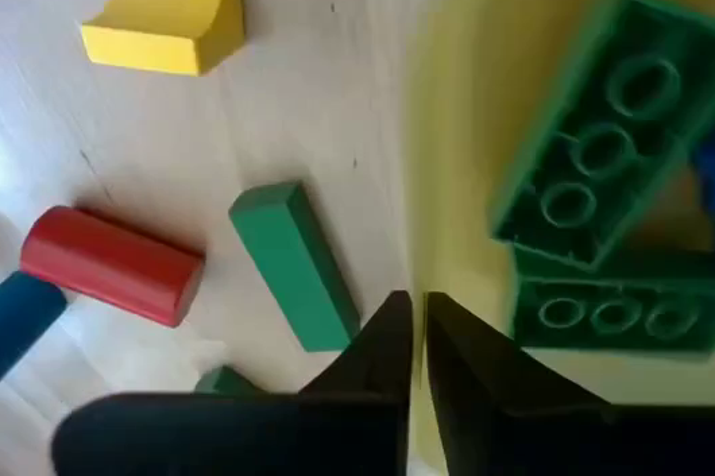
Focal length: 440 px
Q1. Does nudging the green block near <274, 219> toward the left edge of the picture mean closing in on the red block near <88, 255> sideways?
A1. Yes

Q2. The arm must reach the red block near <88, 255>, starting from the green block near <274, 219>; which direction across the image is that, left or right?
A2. Left

